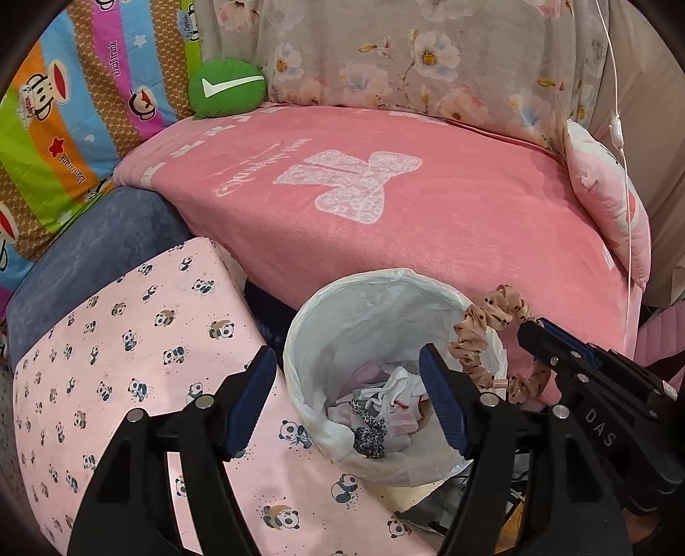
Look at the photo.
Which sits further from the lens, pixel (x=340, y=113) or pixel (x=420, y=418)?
Pixel (x=340, y=113)
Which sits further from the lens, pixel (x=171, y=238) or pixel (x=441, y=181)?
Pixel (x=171, y=238)
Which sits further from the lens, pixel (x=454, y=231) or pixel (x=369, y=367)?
Pixel (x=369, y=367)
